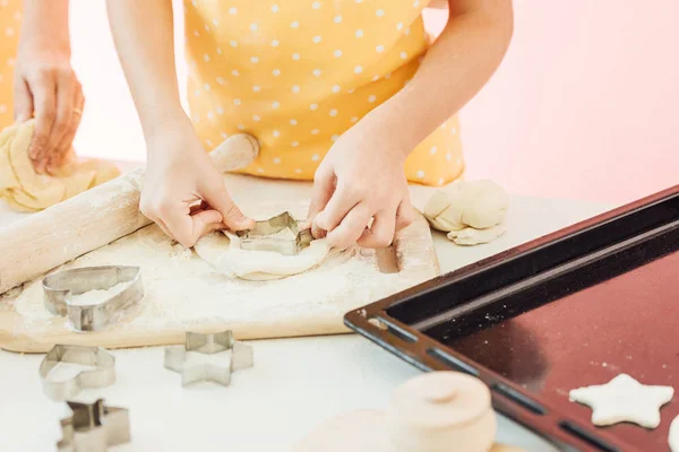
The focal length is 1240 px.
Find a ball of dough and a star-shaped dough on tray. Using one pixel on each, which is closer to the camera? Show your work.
Ball of dough: at (467, 206), depth ≈ 112.4 cm
Star-shaped dough on tray: at (624, 401), depth ≈ 84.8 cm
Comparison: 84.8 < 112.4
Closer to the camera: star-shaped dough on tray
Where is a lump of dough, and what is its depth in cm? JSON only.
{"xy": [257, 260], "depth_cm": 103.7}
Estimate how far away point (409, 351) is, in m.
0.874
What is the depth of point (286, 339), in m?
0.982
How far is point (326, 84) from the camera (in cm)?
121.8
